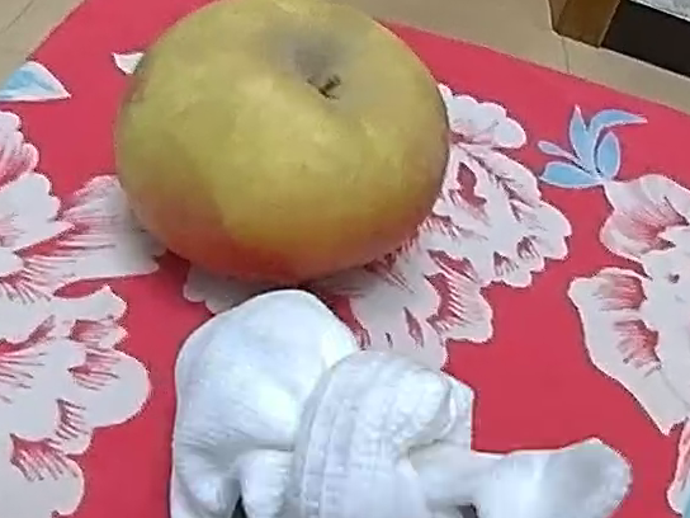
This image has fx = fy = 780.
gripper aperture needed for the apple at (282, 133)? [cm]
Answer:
7.2 centimetres
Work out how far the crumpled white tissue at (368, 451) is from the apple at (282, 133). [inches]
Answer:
2.9 inches
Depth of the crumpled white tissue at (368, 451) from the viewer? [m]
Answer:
0.105 metres
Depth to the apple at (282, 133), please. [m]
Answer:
0.151 metres
